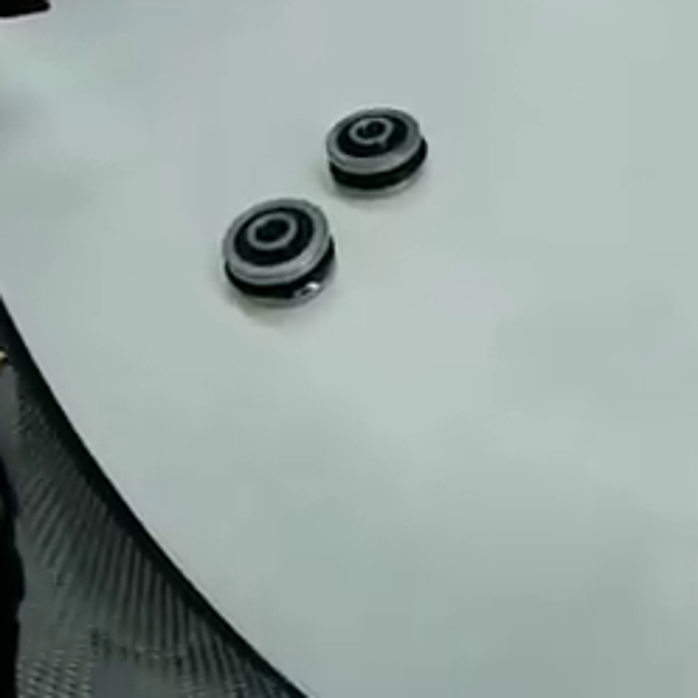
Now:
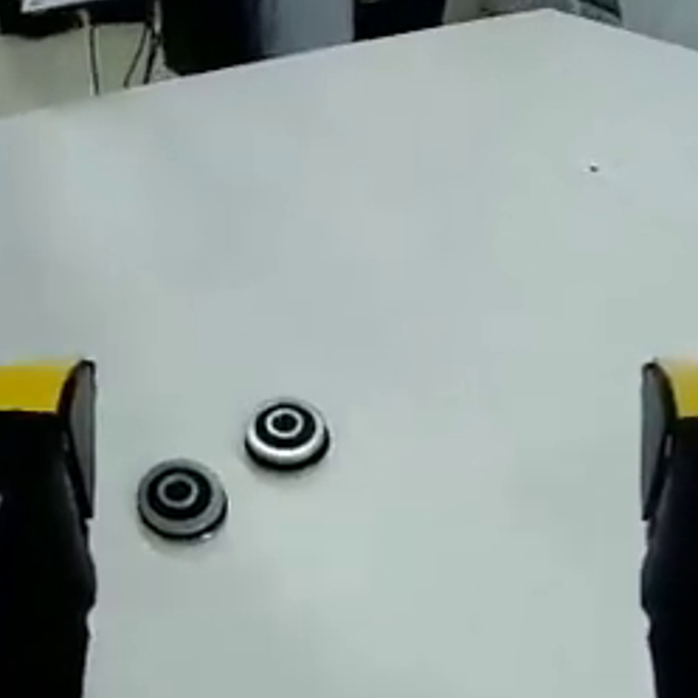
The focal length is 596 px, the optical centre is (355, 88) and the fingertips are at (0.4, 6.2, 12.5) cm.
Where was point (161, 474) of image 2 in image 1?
[249, 219]
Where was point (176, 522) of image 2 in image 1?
[273, 268]
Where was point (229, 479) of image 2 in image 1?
[326, 208]
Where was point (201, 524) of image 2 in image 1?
[302, 269]
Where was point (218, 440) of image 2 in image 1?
[295, 183]
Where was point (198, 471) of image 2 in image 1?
[291, 206]
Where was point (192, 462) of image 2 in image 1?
[282, 200]
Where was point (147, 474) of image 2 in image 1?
[232, 224]
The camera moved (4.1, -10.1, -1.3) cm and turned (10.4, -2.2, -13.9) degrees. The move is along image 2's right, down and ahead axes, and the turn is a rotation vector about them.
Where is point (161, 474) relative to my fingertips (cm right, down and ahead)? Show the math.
Same point in image 1: (249, 219)
Lens distortion: too large to triangulate
Estimated depth: about 22.7 cm
Right of the camera: about -9.1 cm
Down from the camera: about 18.2 cm
From the fingertips = (right, down, depth) - fingertips = (-9.1, 18.2, 22.7) - (0.4, 6.2, 12.5) = (-9.5, 12.0, 10.2) cm
Would the fingertips close on that exact spot? no
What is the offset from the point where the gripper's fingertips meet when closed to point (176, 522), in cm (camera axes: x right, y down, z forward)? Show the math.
Same point in image 1: (273, 268)
Lens distortion: too large to triangulate
Estimated depth: about 20.5 cm
Right of the camera: about -8.0 cm
Down from the camera: about 19.4 cm
From the fingertips = (right, down, depth) - fingertips = (-8.0, 19.4, 20.5) - (0.4, 6.2, 12.5) = (-8.4, 13.2, 8.0) cm
Would the fingertips close on that exact spot? no
